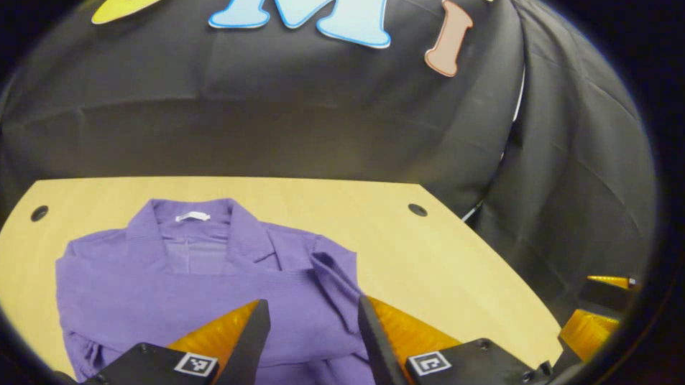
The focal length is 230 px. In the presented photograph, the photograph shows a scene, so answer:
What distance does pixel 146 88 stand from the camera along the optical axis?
0.296 metres

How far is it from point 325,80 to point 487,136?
2.122 feet

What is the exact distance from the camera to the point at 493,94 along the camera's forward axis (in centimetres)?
62.7

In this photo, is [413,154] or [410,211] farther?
[413,154]

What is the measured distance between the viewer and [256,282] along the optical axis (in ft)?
0.766

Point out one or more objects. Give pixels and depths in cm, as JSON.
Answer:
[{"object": "small white label", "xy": [192, 215], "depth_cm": 31.0}, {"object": "purple shirt", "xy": [157, 286], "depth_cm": 17.6}, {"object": "sleeve", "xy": [333, 282], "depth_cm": 23.9}, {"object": "wooden table", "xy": [444, 264], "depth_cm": 39.4}]

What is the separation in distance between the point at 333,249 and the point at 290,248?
7.1cm

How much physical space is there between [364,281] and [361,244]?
90 millimetres

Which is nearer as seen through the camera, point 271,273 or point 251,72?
point 271,273

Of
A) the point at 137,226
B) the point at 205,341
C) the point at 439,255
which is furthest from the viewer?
the point at 439,255

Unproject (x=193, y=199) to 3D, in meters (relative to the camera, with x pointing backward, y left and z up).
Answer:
(-0.374, 0.283, -0.012)

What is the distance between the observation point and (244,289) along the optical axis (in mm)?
220

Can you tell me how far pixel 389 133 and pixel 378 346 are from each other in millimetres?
584

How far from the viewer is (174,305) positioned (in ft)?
0.538

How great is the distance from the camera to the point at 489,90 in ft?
2.022

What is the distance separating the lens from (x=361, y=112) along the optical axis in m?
0.526

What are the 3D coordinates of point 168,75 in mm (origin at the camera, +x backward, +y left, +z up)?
(-303, 335, 280)

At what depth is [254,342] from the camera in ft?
0.287
